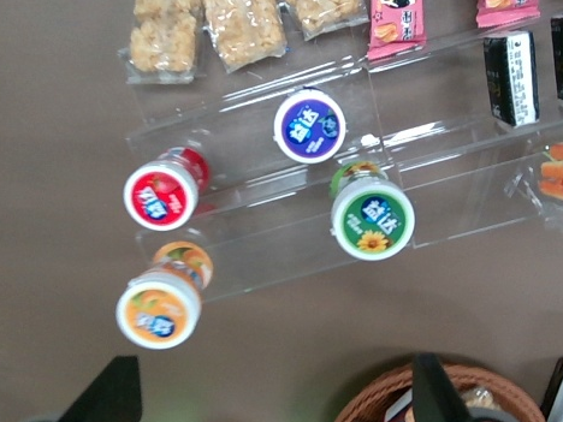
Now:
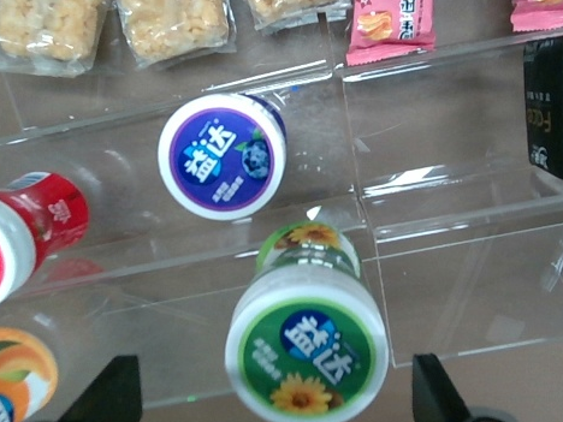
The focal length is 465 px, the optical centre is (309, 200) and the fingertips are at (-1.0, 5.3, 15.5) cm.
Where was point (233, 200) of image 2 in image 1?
[318, 151]
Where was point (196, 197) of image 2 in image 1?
[297, 151]
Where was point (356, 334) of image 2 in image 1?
[398, 208]
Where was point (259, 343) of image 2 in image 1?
[350, 216]
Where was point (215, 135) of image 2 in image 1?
[307, 114]
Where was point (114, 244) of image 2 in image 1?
[224, 191]
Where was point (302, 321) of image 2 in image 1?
[371, 202]
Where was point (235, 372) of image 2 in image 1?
[339, 232]
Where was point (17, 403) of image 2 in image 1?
[202, 277]
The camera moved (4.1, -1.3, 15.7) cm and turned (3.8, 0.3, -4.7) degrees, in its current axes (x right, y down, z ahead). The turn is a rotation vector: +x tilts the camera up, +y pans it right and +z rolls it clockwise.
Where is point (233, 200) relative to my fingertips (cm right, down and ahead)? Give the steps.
Same point in image 1: (318, 151)
Lens distortion: small
With the camera's turn undone = (318, 151) rotated by (-3.8, -0.3, 4.7) degrees = (318, 183)
Parallax in x = 318 - 233 = 85 px
Pixels from centre = 318 - 309 = 9 px
Depth = (focal length * move right - pixels from centre * move ahead) / parallax = (465 * 4.1 - 9 * 15.7) / 85 = (1906.5 - 141.3) / 85 = 1765.2 / 85 = 20.8 cm
Right of the camera = (x - centre x) * depth / focal length = (233 - 309) * 20.8 / 465 = -3.4 cm
Down from the camera = (y - centre y) * depth / focal length = (200 - 200) * 20.8 / 465 = 0.0 cm
Offset = (right, down, depth) - fingertips = (-3.4, 0.0, 20.8) - (-1.0, 5.3, 15.5) = (-2.4, -5.3, 5.3) cm
If I closed now, would that point be between the fingertips? no
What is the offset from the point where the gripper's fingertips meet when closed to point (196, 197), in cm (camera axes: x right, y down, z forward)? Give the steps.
Same point in image 1: (297, 151)
Lens distortion: small
With the camera's turn undone = (297, 151) rotated by (-3.8, -0.3, 4.7) degrees = (297, 181)
Parallax in x = 297 - 196 = 101 px
Pixels from centre = 297 - 309 = -12 px
Depth = (focal length * move right - pixels from centre * move ahead) / parallax = (465 * 4.1 - (-12) * 15.7) / 101 = (1906.5 - (-188.4)) / 101 = 2094.9 / 101 = 20.7 cm
Right of the camera = (x - centre x) * depth / focal length = (196 - 309) * 20.7 / 465 = -5.0 cm
Down from the camera = (y - centre y) * depth / focal length = (197 - 200) * 20.7 / 465 = -0.1 cm
Offset = (right, down, depth) - fingertips = (-5.0, -0.1, 20.7) - (-1.0, 5.3, 15.5) = (-4.0, -5.4, 5.2) cm
If I closed now, would that point be between the fingertips? no
